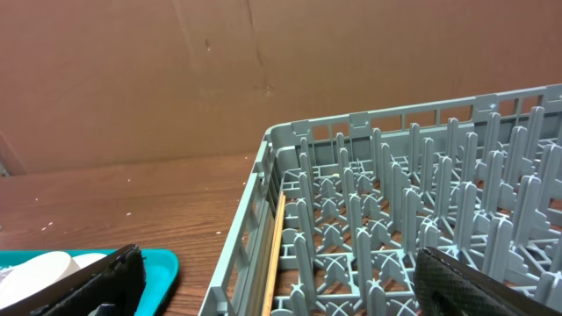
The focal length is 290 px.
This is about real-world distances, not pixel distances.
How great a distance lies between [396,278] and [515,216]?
13.7 centimetres

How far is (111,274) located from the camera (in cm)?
7.7

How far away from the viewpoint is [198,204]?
51.1cm

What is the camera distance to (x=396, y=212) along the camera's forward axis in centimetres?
35.8

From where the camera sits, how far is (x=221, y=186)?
1.820ft

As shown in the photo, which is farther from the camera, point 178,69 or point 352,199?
point 178,69

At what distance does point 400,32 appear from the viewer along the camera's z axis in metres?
0.514

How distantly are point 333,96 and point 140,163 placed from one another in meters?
0.539

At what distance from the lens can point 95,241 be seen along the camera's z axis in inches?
18.22

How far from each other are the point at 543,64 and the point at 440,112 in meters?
0.251

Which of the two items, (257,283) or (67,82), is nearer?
(257,283)

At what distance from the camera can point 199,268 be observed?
36.1 cm

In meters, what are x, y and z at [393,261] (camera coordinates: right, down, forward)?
(0.121, 0.110, 0.298)

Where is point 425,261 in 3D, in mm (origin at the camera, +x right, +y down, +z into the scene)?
(46, 33, 88)

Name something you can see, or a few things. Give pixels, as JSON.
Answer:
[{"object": "rack", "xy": [396, 203]}]

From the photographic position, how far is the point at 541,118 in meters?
0.384

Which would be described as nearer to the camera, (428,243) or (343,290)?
(428,243)

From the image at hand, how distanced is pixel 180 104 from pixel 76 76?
27.4 centimetres
